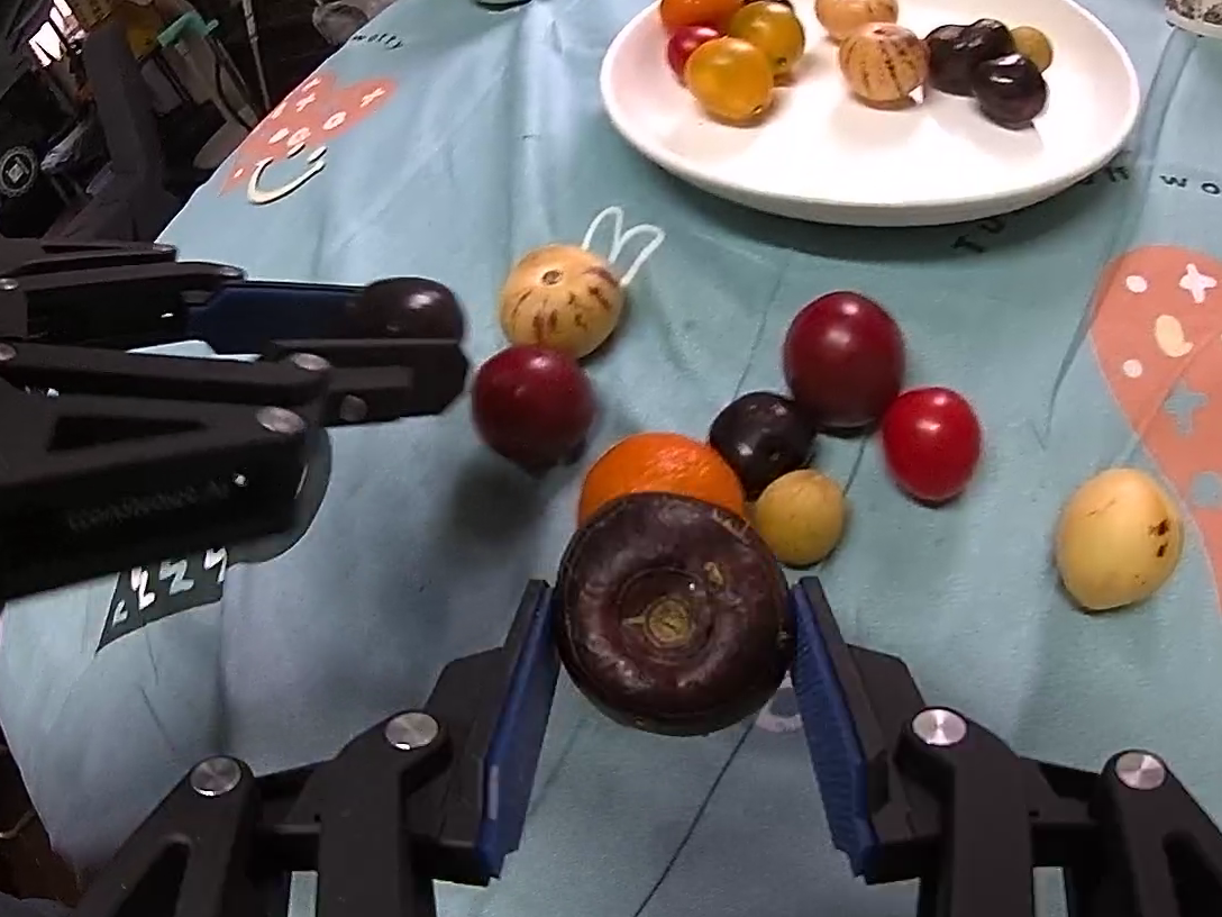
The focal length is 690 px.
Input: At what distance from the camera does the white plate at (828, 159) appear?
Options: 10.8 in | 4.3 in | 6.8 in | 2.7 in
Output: 10.8 in
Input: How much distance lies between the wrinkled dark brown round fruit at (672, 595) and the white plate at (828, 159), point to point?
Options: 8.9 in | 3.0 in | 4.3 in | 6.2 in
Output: 8.9 in
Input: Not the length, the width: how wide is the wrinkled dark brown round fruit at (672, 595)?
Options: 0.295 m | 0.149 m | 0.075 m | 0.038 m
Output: 0.038 m
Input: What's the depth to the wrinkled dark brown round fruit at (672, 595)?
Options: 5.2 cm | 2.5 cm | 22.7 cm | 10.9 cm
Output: 10.9 cm
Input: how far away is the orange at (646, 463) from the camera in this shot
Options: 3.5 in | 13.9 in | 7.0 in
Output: 7.0 in
